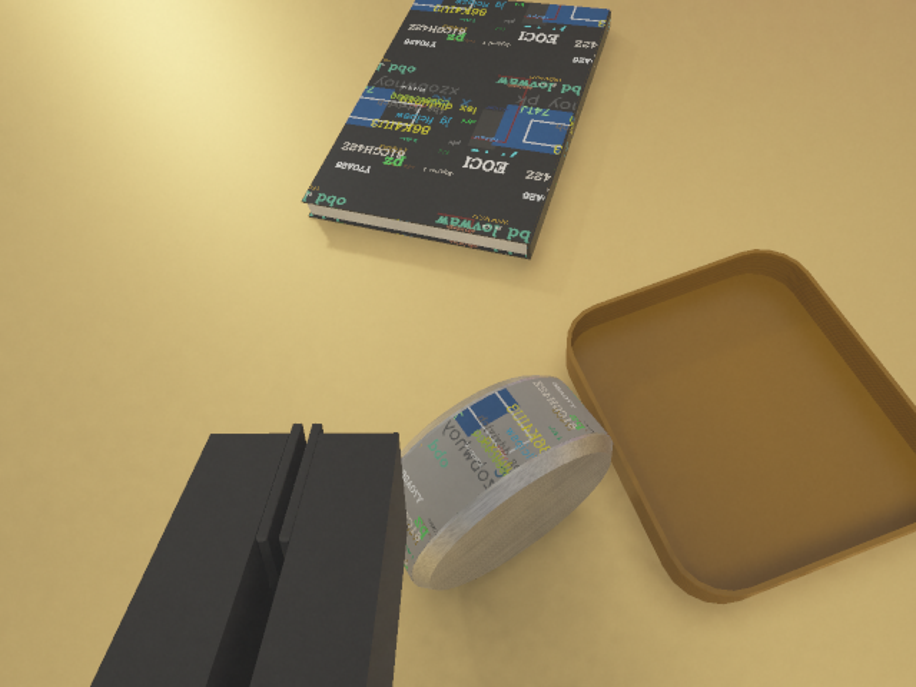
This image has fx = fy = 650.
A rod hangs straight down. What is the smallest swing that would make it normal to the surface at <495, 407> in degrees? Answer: 12
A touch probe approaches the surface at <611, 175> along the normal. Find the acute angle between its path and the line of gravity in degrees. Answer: 0
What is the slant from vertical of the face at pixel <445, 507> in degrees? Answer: 59
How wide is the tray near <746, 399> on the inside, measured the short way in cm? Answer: 11
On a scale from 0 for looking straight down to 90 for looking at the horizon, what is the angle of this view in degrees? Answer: 31
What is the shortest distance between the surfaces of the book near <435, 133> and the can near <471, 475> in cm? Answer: 10
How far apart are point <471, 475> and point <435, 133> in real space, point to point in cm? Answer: 24
